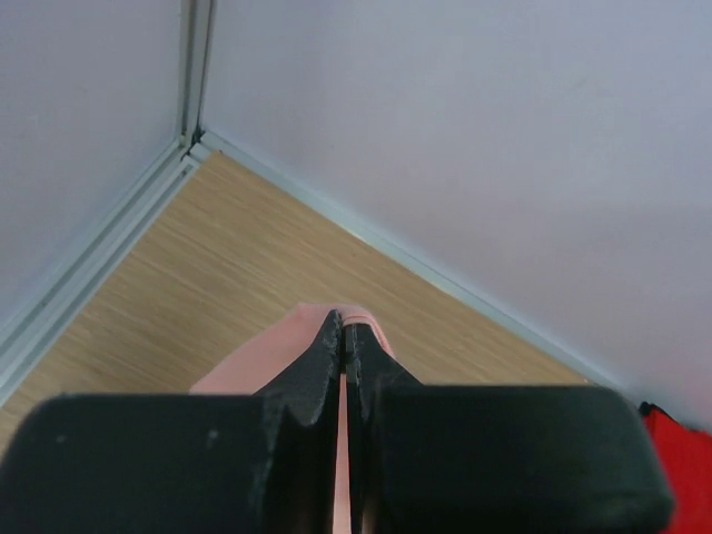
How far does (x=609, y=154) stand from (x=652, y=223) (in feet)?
0.388

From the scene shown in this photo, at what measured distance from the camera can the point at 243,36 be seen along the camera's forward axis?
0.536 meters

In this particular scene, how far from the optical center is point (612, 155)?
1.558 ft

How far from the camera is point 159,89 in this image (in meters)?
0.559

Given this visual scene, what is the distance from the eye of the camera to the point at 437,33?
17.45 inches

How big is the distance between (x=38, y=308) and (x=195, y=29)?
15.26 inches

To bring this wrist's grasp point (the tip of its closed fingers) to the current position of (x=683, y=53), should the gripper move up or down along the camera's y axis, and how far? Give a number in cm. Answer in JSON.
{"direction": "up", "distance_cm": 20.5}

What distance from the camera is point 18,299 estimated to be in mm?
499

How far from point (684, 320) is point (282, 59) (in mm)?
675

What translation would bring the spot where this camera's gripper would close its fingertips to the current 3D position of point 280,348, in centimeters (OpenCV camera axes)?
(-6.4, 5.2, 24.0)

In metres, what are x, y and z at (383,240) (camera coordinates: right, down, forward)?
(0.044, -0.048, 0.741)

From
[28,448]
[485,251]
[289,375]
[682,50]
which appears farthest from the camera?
[485,251]

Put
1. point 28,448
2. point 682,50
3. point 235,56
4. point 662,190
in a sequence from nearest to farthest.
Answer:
point 28,448 → point 682,50 → point 662,190 → point 235,56

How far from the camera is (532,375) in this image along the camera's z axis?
2.502 ft

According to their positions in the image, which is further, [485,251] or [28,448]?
[485,251]

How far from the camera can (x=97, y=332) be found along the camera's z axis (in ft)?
1.737

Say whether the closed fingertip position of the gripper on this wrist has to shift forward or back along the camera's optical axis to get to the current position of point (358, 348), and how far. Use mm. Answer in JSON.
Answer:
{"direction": "back", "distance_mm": 40}

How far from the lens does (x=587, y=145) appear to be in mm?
477

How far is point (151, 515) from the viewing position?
0.028m

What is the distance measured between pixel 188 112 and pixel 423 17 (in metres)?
0.391

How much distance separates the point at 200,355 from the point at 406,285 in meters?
0.340

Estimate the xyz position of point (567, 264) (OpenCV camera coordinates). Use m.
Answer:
(0.308, -0.008, 0.634)

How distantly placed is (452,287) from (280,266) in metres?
0.303

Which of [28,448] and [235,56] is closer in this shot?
[28,448]

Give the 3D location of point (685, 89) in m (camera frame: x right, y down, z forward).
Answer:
(0.302, -0.165, 0.396)

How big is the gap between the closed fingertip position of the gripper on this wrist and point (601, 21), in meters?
0.397

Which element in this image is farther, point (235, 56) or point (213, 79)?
point (213, 79)
